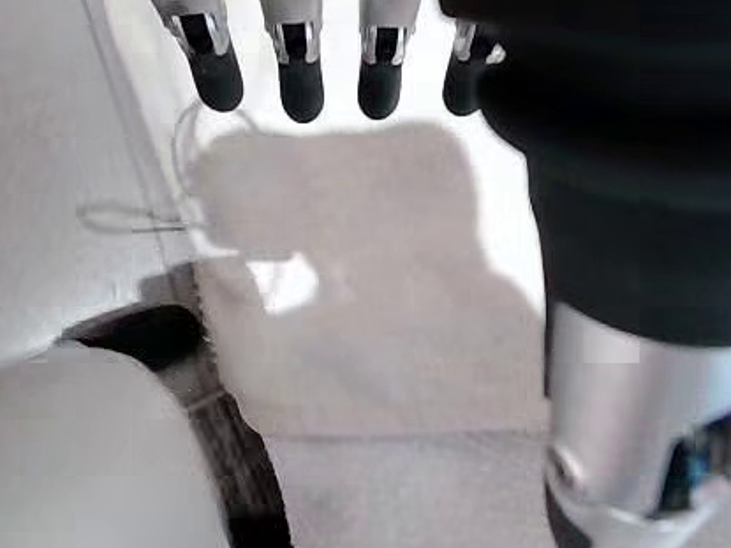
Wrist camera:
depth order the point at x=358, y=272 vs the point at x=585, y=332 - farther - The point at x=358, y=272.
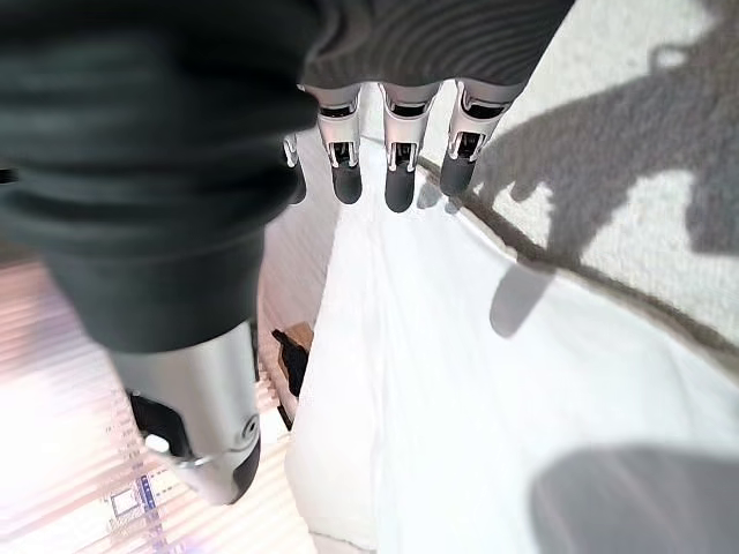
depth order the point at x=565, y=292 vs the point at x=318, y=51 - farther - The point at x=565, y=292.
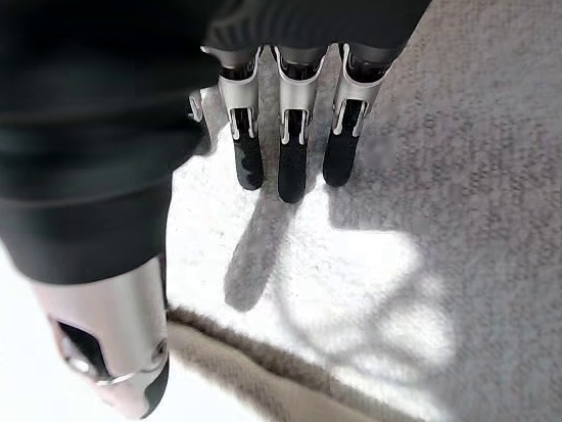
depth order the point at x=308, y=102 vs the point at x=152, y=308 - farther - The point at x=308, y=102.
